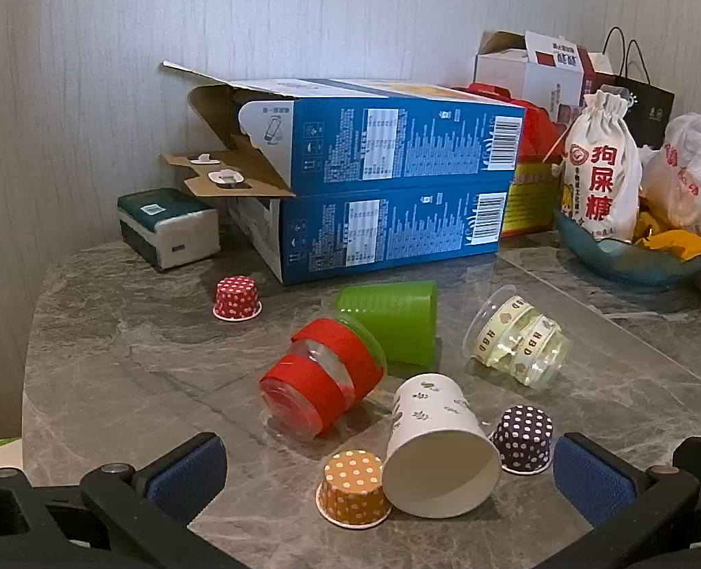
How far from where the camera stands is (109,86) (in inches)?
23.00

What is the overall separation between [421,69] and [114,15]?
0.498 metres

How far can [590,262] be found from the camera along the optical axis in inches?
23.46

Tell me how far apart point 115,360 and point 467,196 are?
1.435 feet

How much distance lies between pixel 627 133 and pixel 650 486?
59.6 centimetres

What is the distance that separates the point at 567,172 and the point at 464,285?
207mm

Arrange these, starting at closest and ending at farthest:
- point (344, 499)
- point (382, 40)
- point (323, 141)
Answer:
point (344, 499) → point (323, 141) → point (382, 40)

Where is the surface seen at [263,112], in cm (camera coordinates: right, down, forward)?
(-8.2, -16.2, 45.3)

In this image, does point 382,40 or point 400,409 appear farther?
point 382,40

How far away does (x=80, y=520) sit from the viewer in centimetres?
8.0

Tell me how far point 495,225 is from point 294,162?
30.0 cm

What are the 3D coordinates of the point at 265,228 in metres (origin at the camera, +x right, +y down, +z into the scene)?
(-0.095, -0.064, 0.565)

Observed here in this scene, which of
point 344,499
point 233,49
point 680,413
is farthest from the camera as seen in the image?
point 233,49

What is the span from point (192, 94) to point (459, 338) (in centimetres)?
47.9

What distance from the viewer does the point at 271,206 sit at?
0.527m

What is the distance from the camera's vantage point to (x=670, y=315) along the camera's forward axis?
0.532 meters

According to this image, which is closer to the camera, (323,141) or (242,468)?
(242,468)

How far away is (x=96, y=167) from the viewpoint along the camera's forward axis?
24.49 inches

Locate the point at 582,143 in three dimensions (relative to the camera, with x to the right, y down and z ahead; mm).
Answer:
(287, -182, 574)

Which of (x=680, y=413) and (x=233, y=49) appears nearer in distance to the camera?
(x=680, y=413)

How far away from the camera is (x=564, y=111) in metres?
0.820

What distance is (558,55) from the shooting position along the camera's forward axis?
780 millimetres

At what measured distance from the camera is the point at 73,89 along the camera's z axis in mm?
560
